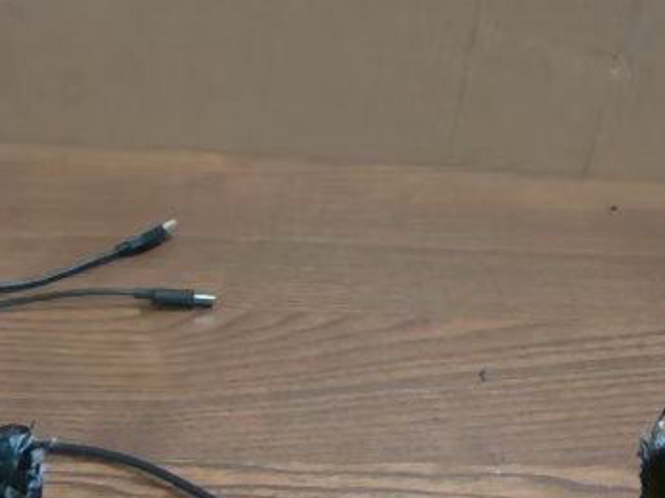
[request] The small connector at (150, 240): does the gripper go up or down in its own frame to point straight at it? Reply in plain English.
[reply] In gripper coordinates, the vertical direction toward the small connector at (150, 240) is down.
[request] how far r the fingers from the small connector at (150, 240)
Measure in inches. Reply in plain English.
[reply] The straight-line distance between the gripper tips and the small connector at (150, 240) is 15.3 inches.
